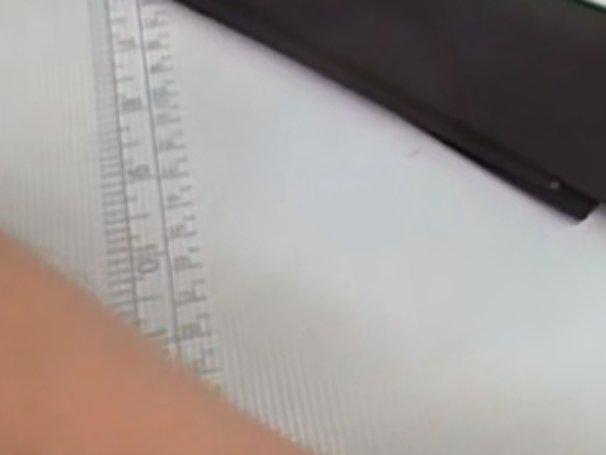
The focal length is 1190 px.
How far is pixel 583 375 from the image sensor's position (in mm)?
250

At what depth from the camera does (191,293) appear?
10.98 inches

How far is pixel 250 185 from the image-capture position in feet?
0.963

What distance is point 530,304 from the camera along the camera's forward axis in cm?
25.9

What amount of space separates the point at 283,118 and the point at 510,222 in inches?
2.59

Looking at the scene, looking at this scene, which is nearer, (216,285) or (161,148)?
(216,285)

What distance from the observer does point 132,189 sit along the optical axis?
30.3cm

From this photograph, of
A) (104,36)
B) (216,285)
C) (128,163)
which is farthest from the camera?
(104,36)

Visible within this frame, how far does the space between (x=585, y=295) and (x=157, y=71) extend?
0.437ft

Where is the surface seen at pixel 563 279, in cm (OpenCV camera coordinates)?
(5.8, 1.2, 26.5)

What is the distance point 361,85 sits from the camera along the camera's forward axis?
0.301 m

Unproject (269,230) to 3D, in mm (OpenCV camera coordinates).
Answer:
(-8, 1, 284)

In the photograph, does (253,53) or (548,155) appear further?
(253,53)

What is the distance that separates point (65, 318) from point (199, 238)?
0.242 feet

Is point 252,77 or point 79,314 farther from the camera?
point 252,77

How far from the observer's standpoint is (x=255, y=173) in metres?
0.295

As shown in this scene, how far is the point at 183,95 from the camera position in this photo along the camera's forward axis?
1.049ft

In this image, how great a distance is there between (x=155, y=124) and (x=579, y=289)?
11.9cm

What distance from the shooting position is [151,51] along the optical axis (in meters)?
0.331

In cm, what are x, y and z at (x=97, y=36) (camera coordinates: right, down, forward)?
(-5.9, -5.5, 34.2)

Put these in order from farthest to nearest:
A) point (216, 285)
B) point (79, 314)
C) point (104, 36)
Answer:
point (104, 36) > point (216, 285) > point (79, 314)

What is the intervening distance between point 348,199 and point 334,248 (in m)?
0.014
